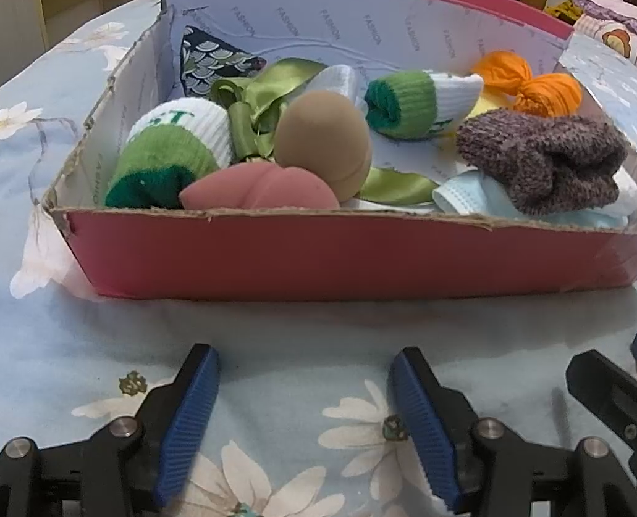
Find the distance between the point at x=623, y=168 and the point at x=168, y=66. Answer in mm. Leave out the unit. 273
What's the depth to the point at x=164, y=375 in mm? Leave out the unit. 110
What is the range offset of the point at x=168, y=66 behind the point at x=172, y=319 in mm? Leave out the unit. 79
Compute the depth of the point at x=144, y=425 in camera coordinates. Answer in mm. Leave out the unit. 74
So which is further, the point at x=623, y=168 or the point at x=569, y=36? point at x=569, y=36
